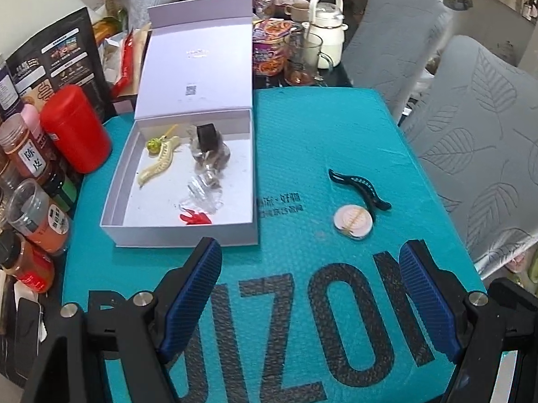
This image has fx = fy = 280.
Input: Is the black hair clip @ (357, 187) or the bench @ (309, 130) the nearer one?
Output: black hair clip
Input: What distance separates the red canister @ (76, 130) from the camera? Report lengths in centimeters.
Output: 35.7
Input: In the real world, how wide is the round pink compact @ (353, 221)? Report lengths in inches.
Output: 2.2
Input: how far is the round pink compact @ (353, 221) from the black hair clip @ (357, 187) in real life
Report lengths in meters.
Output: 0.061
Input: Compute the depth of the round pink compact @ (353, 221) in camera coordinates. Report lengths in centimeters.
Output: 38.7
